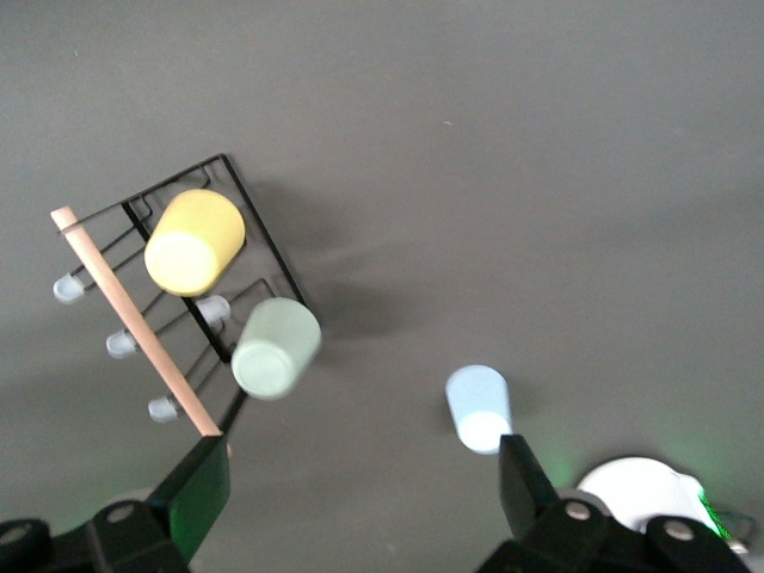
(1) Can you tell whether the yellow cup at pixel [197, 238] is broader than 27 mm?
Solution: yes
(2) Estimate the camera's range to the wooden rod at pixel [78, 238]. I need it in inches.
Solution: Around 13.8 in.
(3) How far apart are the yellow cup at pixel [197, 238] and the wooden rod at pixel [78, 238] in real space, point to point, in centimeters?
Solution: Around 8.7 cm, point to point.
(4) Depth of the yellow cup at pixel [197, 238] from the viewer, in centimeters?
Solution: It's about 36.6 cm away.
